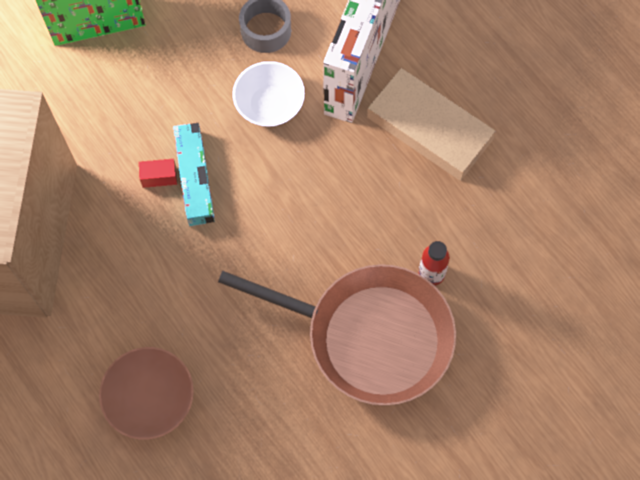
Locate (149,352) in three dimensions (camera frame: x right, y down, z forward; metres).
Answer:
(-0.281, 0.185, 1.999)

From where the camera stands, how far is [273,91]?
7.210 feet

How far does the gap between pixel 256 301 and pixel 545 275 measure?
1.627 ft

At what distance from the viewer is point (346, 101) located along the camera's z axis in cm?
210.5

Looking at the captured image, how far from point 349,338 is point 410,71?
1.699 ft

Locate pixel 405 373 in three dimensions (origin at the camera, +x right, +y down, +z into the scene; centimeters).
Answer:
(14.2, 22.2, 201.5)

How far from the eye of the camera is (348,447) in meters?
1.977

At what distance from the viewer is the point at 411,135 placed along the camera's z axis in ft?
6.979

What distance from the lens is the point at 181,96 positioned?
2.200 m

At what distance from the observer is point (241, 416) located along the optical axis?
6.549ft

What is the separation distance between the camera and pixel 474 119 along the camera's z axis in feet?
7.011

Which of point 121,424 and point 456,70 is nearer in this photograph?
point 121,424

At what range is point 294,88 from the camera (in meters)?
2.182

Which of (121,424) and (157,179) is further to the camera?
(157,179)

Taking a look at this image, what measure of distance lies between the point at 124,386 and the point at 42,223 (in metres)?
0.300

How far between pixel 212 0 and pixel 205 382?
72.9cm

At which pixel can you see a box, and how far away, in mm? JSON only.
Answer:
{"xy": [157, 173], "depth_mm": 2105}
